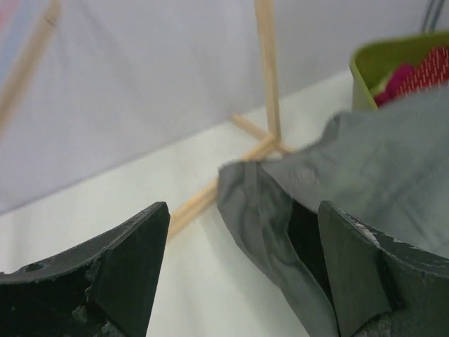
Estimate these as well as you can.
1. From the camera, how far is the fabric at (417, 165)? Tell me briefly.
Estimated at 203 mm.
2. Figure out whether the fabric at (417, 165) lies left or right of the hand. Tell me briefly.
Right, no doubt.
